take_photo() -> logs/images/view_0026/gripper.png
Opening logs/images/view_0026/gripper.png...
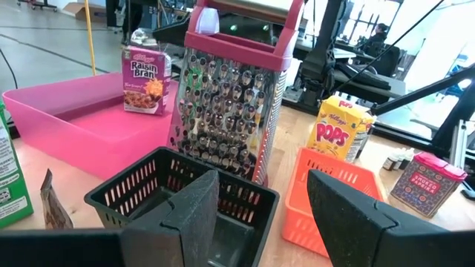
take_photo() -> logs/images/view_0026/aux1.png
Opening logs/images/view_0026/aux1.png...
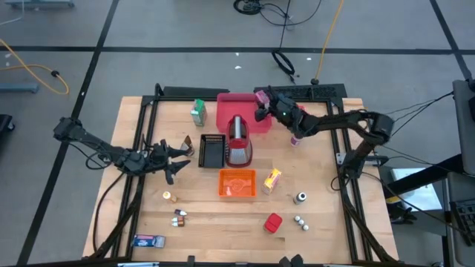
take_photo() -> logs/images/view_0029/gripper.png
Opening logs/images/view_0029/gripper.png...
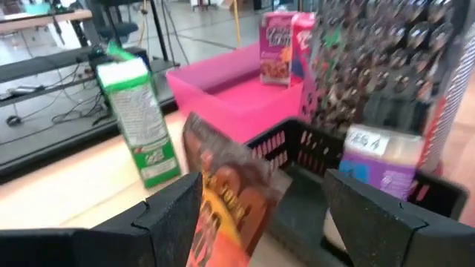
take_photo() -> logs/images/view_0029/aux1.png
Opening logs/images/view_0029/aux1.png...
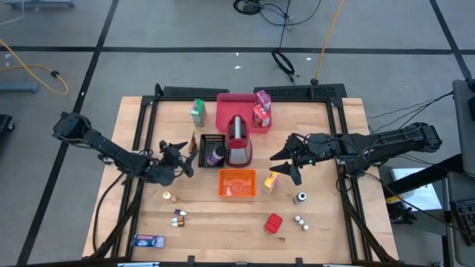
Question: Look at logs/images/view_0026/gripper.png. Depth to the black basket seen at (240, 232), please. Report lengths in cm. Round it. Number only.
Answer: 28

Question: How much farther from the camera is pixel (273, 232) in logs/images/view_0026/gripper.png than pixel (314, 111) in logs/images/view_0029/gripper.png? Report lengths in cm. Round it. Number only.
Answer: 5

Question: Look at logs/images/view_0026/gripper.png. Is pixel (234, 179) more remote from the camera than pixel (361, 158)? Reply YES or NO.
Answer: NO

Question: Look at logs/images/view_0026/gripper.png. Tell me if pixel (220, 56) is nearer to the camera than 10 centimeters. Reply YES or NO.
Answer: NO

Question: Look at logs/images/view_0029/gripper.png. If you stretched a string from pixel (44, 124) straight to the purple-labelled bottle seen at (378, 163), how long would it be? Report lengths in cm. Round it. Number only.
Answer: 275

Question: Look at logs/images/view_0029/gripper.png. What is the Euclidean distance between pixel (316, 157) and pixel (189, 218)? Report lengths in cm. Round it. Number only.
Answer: 19

